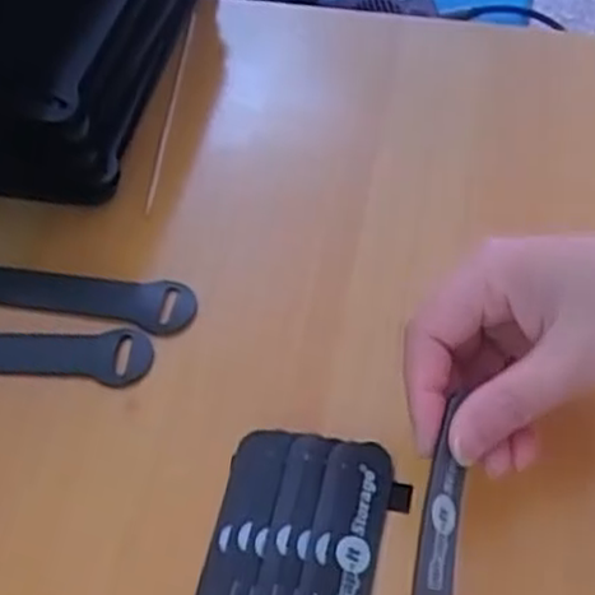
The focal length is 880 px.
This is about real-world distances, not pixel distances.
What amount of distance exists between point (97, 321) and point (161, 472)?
0.082 m

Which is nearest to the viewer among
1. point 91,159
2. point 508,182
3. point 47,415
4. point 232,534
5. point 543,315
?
point 543,315

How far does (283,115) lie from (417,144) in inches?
3.36

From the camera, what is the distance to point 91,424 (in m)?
0.375

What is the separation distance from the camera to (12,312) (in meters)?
0.413

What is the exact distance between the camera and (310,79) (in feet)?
1.705

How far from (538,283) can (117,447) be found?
0.183 meters

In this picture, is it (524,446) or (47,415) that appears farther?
(47,415)

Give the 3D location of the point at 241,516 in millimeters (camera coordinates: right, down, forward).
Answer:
(-21, 84, 343)

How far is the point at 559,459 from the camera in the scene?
0.396 metres

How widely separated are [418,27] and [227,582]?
12.80 inches

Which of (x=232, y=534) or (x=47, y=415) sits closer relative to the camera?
(x=232, y=534)

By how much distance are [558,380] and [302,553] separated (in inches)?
4.46

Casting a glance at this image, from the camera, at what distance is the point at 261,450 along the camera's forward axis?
1.171 ft

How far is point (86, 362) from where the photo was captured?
0.390 m

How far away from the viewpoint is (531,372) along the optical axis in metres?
0.299

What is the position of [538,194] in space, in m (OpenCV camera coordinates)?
(0.157, -0.067, 0.565)

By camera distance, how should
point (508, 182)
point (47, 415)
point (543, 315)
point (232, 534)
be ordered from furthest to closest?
point (508, 182) → point (47, 415) → point (232, 534) → point (543, 315)

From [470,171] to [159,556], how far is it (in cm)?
32.2

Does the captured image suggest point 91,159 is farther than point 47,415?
Yes

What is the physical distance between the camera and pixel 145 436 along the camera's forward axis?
1.208 feet

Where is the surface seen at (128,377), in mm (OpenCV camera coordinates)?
(-73, 34, 384)

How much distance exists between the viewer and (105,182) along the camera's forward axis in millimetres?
438
